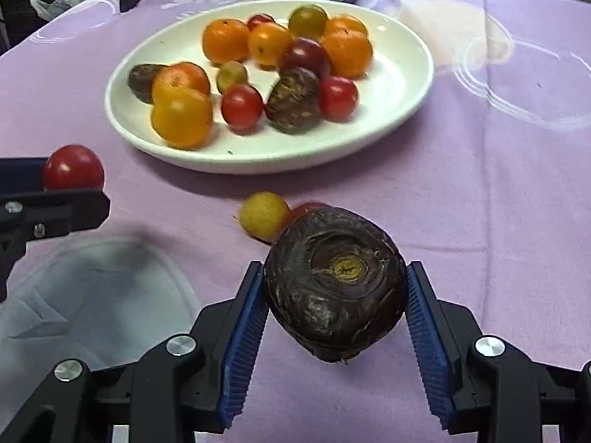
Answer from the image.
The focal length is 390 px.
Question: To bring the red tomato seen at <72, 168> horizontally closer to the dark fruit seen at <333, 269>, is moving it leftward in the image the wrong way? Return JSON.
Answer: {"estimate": "yes"}

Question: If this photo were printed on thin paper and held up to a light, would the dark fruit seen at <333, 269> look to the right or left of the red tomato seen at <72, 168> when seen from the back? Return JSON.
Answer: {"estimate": "left"}

